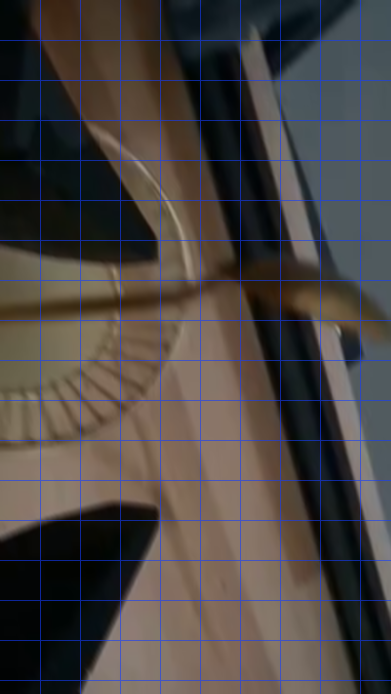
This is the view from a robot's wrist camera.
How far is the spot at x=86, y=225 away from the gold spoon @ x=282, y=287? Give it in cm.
That's roughly 4.3 cm.
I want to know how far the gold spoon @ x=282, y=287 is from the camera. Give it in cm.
I'd say 10.7 cm.
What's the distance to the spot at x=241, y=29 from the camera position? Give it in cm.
It's 21.4 cm away.
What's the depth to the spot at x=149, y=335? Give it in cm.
Somewhere near 23.8 cm.
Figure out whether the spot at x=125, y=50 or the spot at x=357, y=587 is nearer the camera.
The spot at x=125, y=50 is nearer the lens.
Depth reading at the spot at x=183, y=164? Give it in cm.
I'd say 24.0 cm.
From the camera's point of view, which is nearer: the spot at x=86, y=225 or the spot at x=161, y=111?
The closer one is the spot at x=86, y=225.
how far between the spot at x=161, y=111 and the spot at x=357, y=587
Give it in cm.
Straight line: 24.2 cm.
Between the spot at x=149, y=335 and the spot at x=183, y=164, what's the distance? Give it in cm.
Somewhere around 7.5 cm.
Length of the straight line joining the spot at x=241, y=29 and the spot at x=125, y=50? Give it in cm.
They're about 4.9 cm apart.
